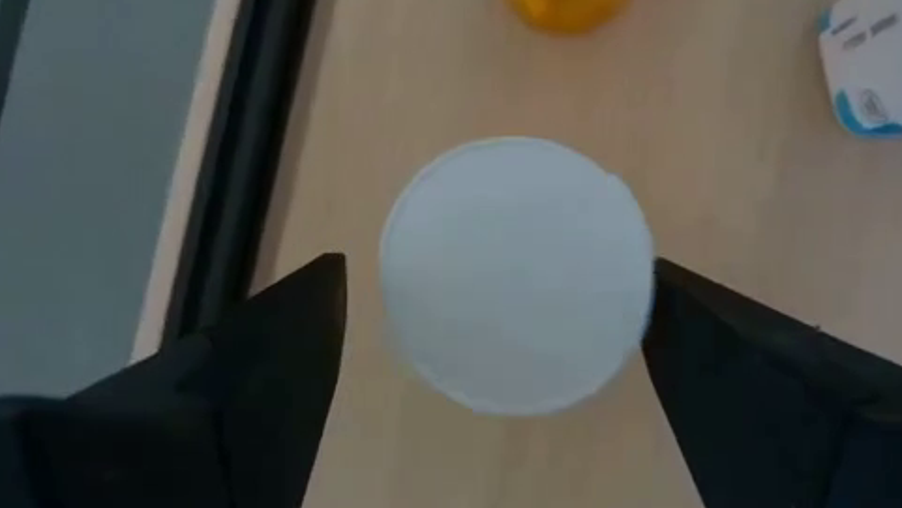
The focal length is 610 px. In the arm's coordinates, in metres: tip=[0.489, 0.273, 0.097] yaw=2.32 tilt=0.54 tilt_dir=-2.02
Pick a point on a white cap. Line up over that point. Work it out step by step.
White cap: pixel (514, 242)
Going straight down, the gripper lands at: (502, 287)
Error right in the image: about 0.004 m
Error up in the image: about 0.007 m
Image right, in the arm's axes = (cos(yaw), sin(yaw)) = (cos(2.32), sin(2.32)) = (-0.681, 0.732)
Image up, in the arm's axes = (-sin(yaw), cos(yaw)) = (-0.732, -0.681)
Move = error right * image right + error up * image up = 0.004 * (-0.681, 0.732) + 0.007 * (-0.732, -0.681) = (-0.008, -0.002) m
New position = tip + move = (0.489, 0.273) + (-0.008, -0.002) = (0.481, 0.271) m
Length of the move = sqrt((-0.008)^2 + (-0.002)^2) = 0.008 m
Lined up before moving (within 0.02 m)? 0.008 < 0.02, so yes
